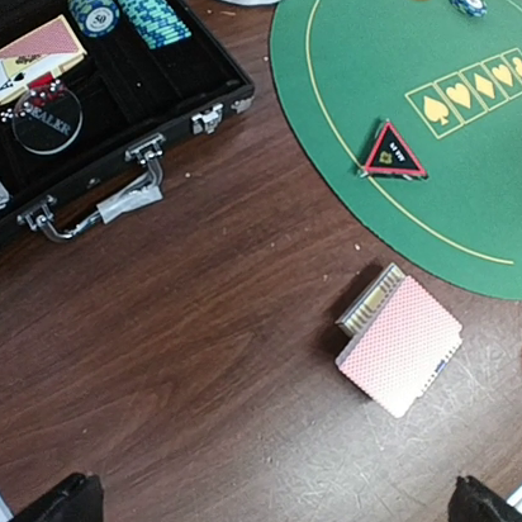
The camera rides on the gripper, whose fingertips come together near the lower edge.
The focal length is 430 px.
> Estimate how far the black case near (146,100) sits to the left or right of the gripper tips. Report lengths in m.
Left by 0.105 m
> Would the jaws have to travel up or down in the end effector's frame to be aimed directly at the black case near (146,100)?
Up
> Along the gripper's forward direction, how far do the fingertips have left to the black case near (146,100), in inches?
~11.5 in
